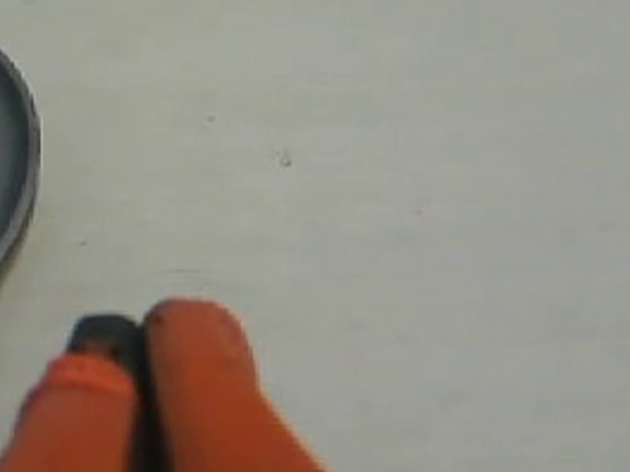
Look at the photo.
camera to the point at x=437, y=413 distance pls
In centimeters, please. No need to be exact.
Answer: Approx. 36cm
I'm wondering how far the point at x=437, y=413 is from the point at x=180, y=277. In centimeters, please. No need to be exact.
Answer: Approx. 9cm
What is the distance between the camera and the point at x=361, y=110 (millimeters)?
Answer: Approx. 463mm
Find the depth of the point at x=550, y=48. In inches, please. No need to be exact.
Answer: Approx. 20in
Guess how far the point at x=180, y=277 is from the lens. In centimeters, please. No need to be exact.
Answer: Approx. 39cm
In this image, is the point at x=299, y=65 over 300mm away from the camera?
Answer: Yes
